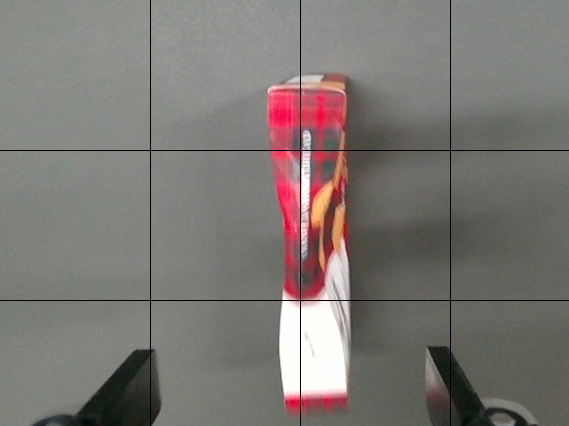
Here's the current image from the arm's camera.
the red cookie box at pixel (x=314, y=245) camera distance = 26 cm
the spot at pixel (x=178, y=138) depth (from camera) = 35 cm
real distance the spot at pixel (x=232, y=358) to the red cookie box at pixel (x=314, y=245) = 19 cm
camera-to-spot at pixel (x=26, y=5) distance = 33 cm
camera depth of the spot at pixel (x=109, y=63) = 34 cm
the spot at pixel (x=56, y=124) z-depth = 35 cm
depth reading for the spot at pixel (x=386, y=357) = 39 cm
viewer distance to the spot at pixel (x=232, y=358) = 40 cm
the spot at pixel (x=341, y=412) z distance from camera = 41 cm
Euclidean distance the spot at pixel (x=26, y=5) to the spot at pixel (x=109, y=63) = 7 cm
